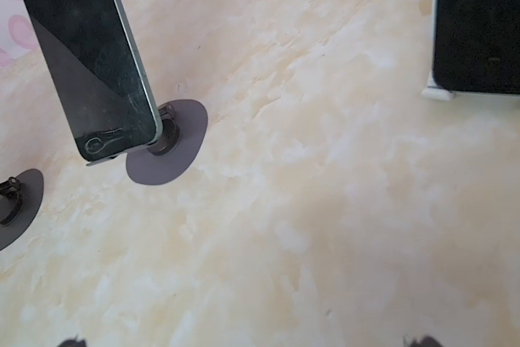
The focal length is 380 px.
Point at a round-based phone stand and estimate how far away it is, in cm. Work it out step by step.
Position in the image: (162, 162)
Edges: (141, 184), (199, 102)
Size in pixels = √((199 - 141)² + (184 - 102)²) = 100 px
Physical size ≈ 8.3 cm
Depth = focal length × physical size / size in pixels = 380 × 8.3 / 100 = 31.5 cm
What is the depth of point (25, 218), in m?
0.374
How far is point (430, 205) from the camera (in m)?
0.209
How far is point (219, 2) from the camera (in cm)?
41.1
